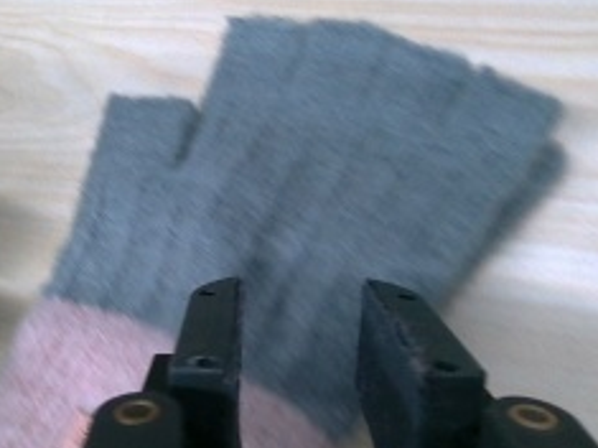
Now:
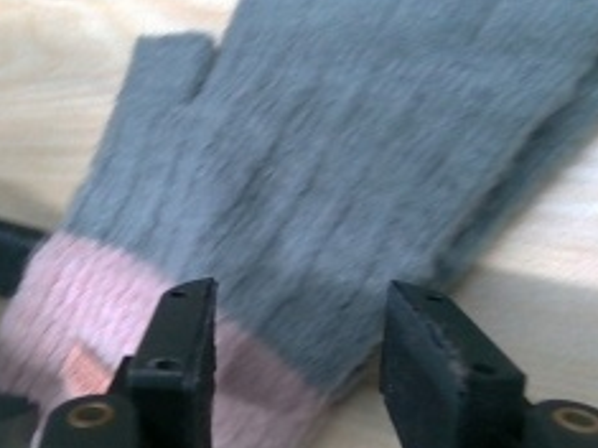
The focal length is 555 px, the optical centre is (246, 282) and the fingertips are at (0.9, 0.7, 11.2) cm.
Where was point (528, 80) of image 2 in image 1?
[494, 167]
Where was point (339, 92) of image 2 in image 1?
[328, 168]
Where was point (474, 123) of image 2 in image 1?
[453, 202]
